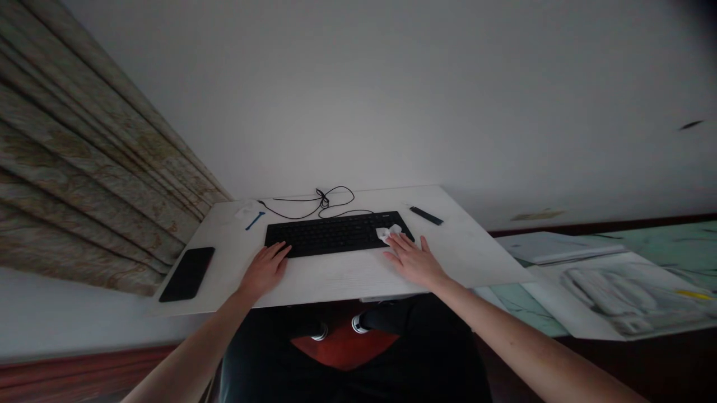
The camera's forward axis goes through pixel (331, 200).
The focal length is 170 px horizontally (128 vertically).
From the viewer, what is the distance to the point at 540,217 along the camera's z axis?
3.138 feet

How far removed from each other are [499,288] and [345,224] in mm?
616

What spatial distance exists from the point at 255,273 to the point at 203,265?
0.633 feet

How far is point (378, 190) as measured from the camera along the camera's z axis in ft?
2.303

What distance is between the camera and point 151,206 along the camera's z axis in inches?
16.14

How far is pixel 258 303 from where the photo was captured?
0.366 metres

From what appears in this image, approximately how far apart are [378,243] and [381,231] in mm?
44

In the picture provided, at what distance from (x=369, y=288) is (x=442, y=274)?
16.2 centimetres

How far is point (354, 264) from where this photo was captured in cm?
44.4

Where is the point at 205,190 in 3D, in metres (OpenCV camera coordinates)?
(-0.435, -0.047, 0.606)

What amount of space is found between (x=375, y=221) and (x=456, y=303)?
0.942 feet

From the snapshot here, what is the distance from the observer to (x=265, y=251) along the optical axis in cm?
44.8

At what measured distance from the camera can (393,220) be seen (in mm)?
536

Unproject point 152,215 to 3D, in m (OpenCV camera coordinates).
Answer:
(-0.417, 0.045, 0.409)

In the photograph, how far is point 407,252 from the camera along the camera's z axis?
416mm

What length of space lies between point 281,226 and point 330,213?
0.550 ft

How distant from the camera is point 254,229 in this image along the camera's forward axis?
563 mm

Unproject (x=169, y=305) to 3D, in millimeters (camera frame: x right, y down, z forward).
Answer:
(-359, 309, 387)
